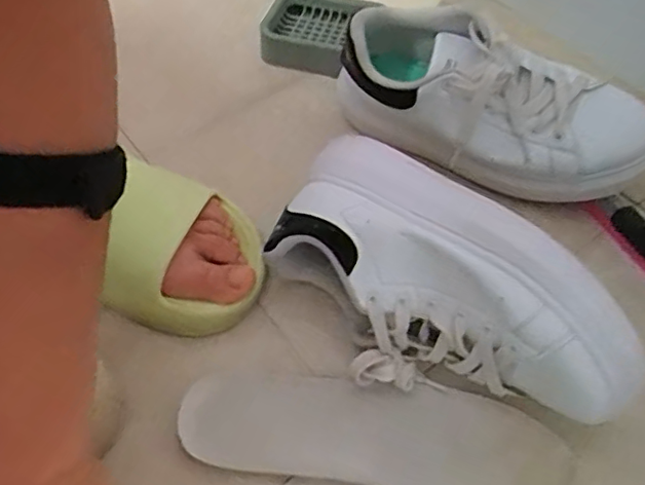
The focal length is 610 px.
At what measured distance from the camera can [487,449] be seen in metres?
0.39

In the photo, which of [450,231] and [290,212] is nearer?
[450,231]

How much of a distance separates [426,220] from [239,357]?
162 millimetres

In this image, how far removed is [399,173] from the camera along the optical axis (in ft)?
1.36

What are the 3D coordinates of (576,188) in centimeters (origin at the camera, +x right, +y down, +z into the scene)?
(19.9, -4.2, 47.2)

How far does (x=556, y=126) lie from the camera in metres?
0.46

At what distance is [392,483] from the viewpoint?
1.227 feet

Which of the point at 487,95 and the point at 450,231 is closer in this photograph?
the point at 450,231

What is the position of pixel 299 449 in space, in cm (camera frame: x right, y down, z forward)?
(-1.4, 13.0, 38.4)

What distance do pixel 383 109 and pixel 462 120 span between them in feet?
0.21

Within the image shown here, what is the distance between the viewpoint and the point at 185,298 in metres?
0.43

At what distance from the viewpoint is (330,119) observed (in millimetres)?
540

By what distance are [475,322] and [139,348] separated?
23.2 cm

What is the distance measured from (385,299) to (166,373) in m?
0.16

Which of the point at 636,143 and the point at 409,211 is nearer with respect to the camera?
the point at 409,211

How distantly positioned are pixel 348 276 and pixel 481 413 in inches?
5.00

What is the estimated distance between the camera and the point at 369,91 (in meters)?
0.48

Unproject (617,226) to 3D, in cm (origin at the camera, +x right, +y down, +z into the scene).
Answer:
(24.0, -1.3, 48.8)

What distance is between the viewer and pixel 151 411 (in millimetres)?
407

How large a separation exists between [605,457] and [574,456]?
0.02 meters

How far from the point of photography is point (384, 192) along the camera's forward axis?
1.340ft
